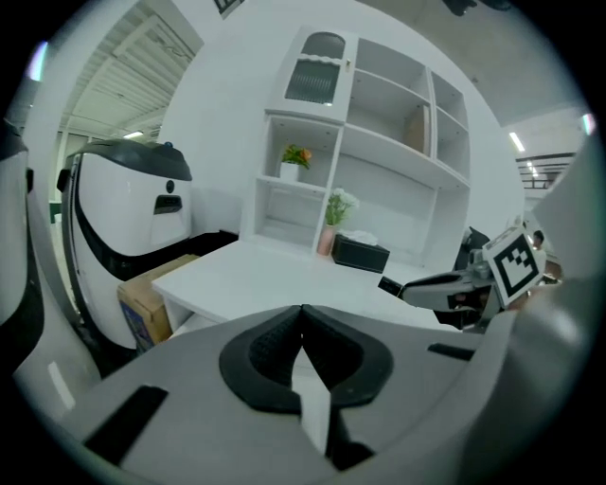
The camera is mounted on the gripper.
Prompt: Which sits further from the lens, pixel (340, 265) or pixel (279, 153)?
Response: pixel (279, 153)

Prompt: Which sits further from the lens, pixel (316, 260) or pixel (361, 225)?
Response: pixel (361, 225)

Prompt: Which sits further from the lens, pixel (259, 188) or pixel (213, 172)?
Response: pixel (213, 172)

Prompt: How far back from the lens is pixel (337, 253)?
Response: about 521 millimetres

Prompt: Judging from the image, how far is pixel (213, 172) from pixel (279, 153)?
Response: about 433 millimetres

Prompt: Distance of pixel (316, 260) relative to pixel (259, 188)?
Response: about 354 millimetres

